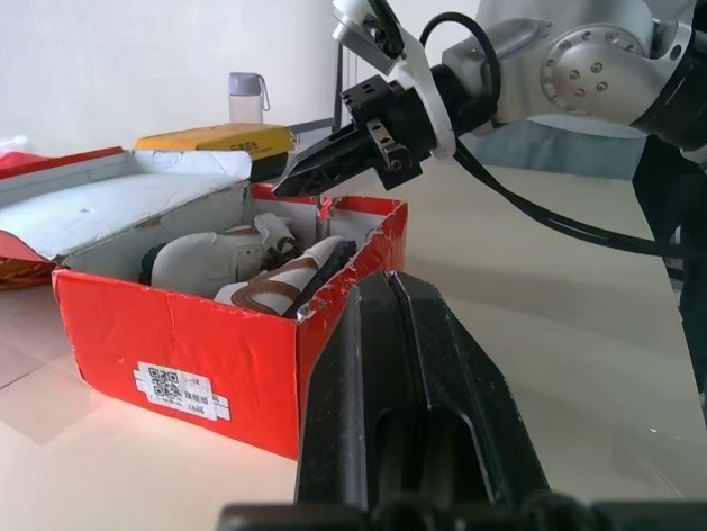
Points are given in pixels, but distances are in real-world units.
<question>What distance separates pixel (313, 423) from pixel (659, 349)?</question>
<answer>32.3 cm</answer>
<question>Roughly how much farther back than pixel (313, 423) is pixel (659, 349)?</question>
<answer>23.6 cm</answer>
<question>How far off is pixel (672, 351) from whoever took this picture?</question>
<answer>29.8 cm</answer>
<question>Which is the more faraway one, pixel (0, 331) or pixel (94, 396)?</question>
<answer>Pixel (0, 331)</answer>
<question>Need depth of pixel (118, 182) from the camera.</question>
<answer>36.9 cm</answer>
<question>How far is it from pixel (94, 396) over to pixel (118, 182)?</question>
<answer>20.2 cm</answer>
